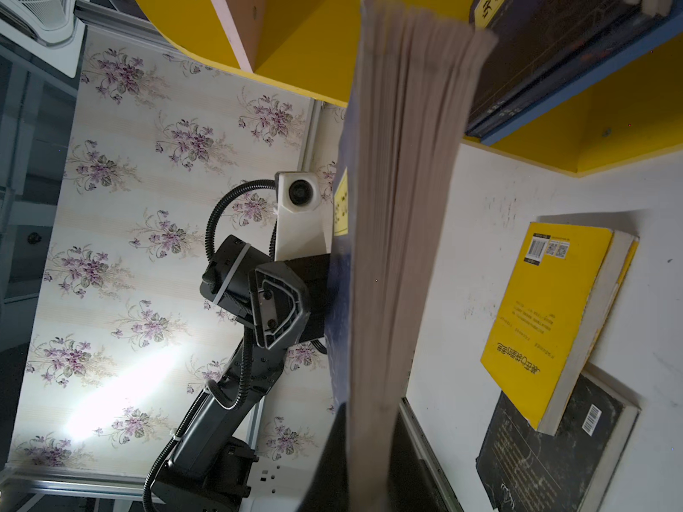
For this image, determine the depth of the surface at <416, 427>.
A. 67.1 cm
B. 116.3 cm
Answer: A
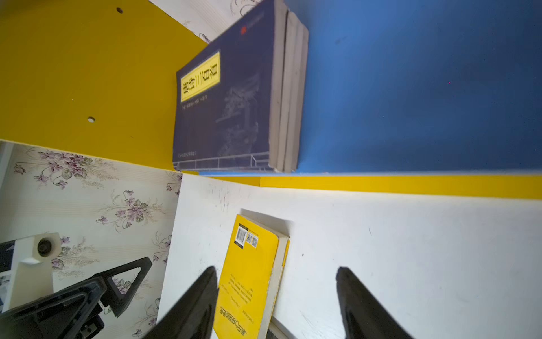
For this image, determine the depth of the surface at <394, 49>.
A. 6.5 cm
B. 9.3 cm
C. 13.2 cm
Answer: C
